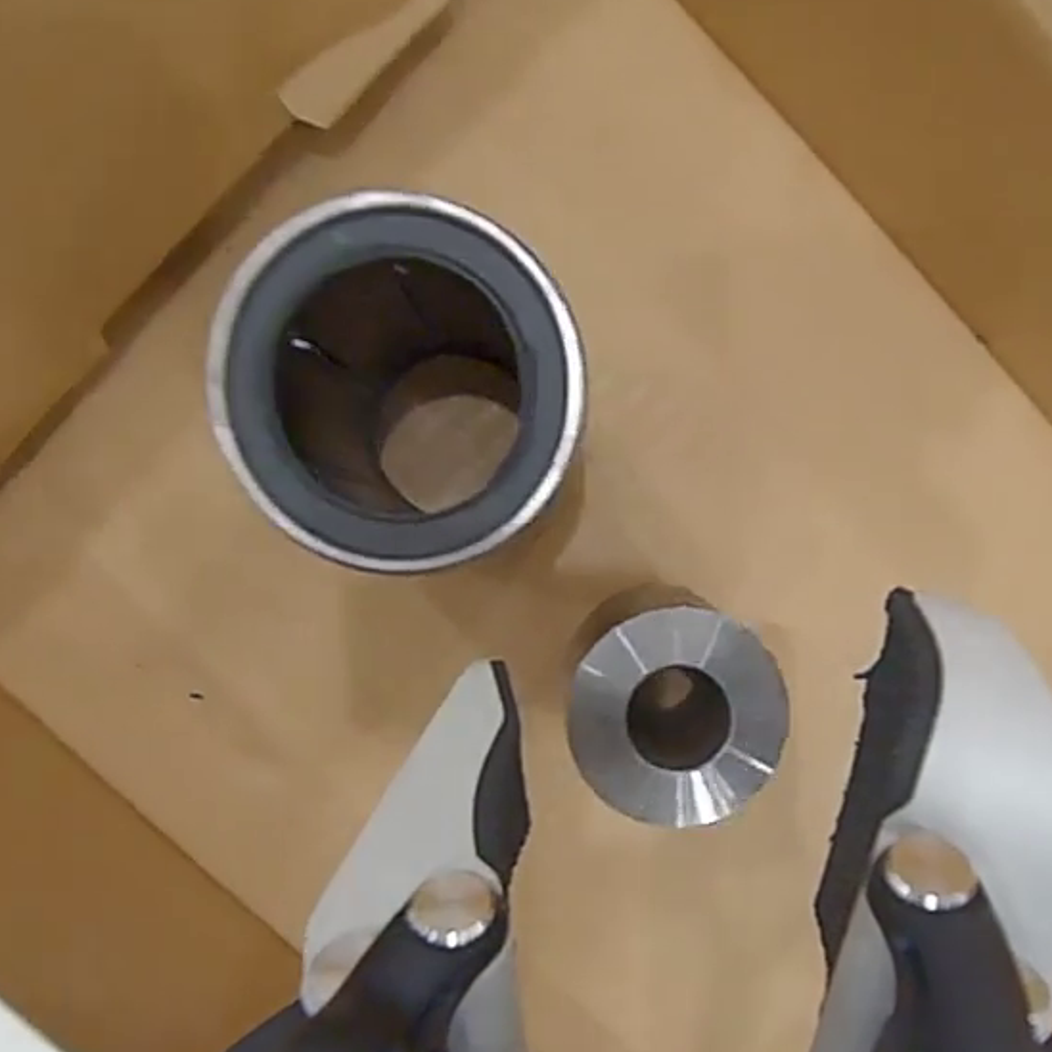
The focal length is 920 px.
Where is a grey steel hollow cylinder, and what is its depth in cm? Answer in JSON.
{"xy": [434, 457], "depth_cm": 18.9}
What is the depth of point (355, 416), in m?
0.170
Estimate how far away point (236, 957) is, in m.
0.185
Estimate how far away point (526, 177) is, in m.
0.183
